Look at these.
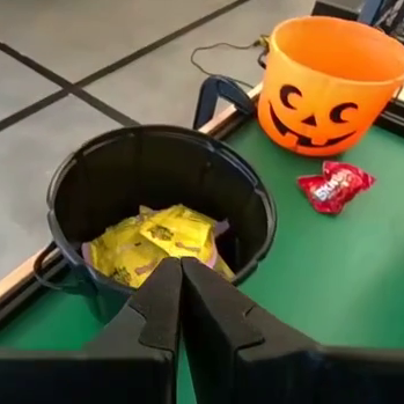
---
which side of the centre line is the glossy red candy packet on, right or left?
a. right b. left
a. right
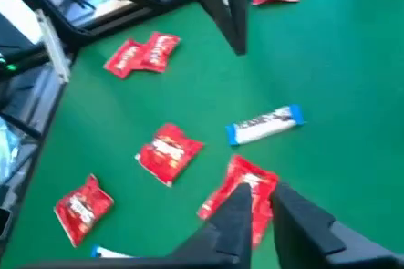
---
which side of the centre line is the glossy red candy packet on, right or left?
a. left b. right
a. left
